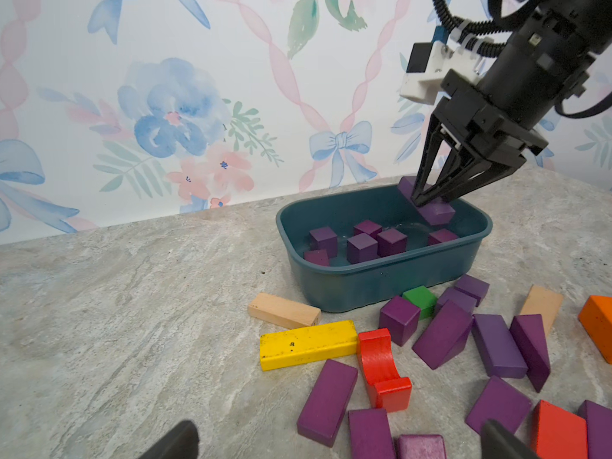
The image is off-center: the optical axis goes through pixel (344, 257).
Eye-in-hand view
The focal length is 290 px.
From the gripper's fingertips, what is the position of the yellow bar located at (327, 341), in cm? Axes: x right, y down, z forward.

[-1.2, 1.6, 17.3]

